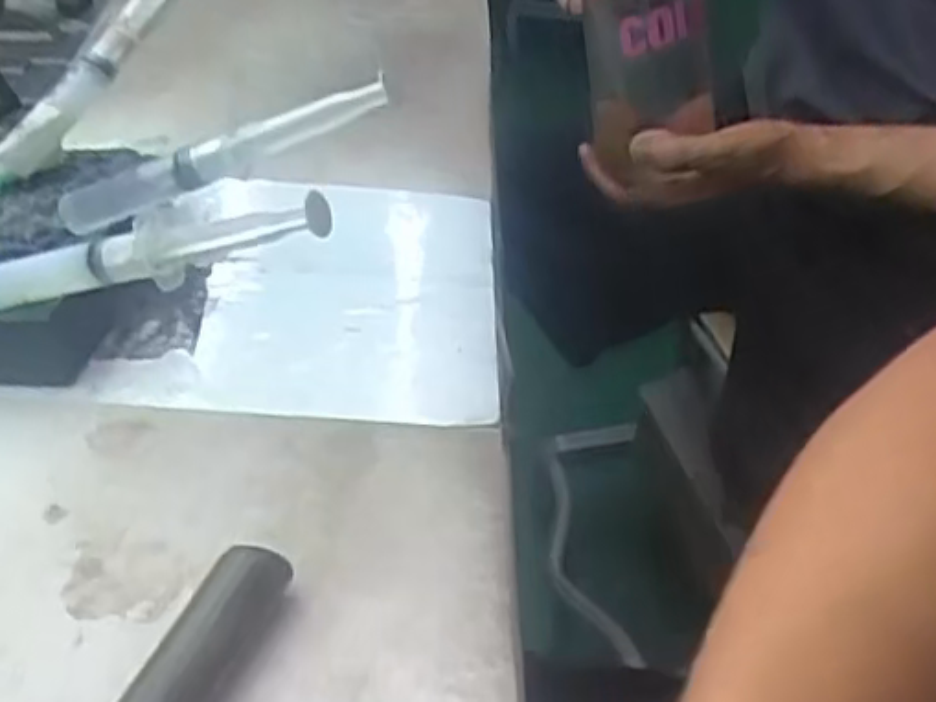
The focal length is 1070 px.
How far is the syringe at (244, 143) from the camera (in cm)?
41.7
